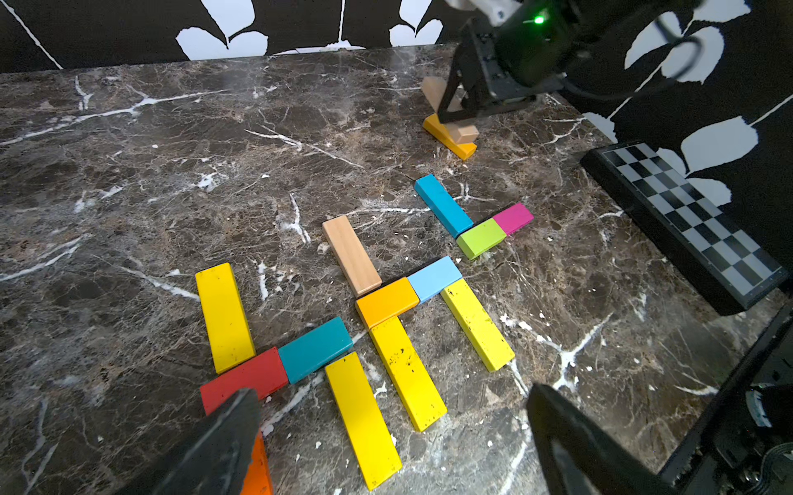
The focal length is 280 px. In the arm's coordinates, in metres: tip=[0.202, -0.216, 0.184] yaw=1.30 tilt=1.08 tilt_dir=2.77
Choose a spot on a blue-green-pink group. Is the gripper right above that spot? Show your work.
Blue-green-pink group: pixel (480, 238)
Going straight down, the gripper lands at: (350, 423)
Offset right in the picture: about 0.145 m
Offset up in the picture: about 0.184 m
Picture right, in the arm's axes = (cos(yaw), sin(yaw)) = (cos(1.30), sin(1.30)) = (0.267, 0.964)
Picture up, in the arm's axes = (-sin(yaw), cos(yaw)) = (-0.964, 0.267)
Move = offset right * picture right + offset up * picture up = 0.145 * (0.267, 0.964) + 0.184 * (-0.964, 0.267) = (-0.139, 0.189) m
New position = tip + move = (0.202, -0.216) + (-0.139, 0.189) = (0.063, -0.027) m
Length of the move = sqrt((-0.139)^2 + 0.189^2) = 0.235 m
Lined up (within 0.02 m)? 0.235 >= 0.02, so no
